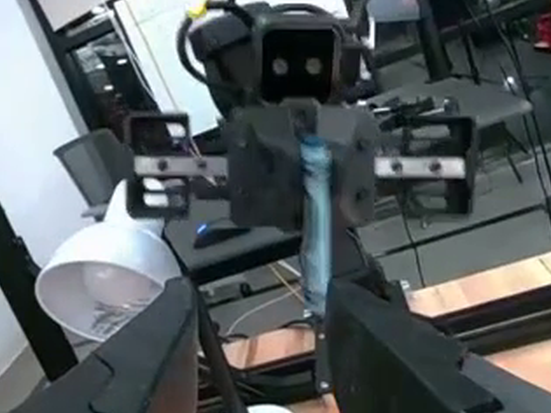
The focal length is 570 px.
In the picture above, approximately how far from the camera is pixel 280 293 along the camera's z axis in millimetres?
2910

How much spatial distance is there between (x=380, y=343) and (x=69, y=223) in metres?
3.447

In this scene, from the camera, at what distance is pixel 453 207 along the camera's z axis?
0.314 metres

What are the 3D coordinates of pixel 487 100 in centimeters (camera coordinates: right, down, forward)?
(38.1, -19.3, 107.6)

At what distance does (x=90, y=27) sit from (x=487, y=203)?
253.8 centimetres

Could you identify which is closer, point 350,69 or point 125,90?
point 350,69

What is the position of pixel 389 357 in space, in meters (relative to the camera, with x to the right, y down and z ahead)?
(0.015, 0.020, 0.077)

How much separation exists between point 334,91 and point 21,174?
3095mm

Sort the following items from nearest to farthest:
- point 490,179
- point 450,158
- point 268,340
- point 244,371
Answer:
point 450,158, point 244,371, point 268,340, point 490,179

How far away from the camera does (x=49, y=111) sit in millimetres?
3370

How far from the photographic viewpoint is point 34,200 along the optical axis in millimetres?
3091

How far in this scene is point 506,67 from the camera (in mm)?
3377

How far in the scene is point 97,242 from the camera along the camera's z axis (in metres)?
0.450

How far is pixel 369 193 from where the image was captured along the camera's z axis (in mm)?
285

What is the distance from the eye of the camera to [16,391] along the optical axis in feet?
9.539

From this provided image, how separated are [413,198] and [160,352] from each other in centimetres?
26.1

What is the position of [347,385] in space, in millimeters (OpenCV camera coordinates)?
(11, 29, 93)

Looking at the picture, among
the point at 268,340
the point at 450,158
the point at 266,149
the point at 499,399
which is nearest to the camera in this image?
the point at 499,399

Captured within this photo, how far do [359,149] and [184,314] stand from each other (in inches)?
8.17

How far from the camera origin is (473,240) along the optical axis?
277.1cm

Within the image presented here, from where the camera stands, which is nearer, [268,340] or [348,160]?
[348,160]

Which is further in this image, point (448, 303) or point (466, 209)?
point (448, 303)

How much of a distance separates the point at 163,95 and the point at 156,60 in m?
0.190
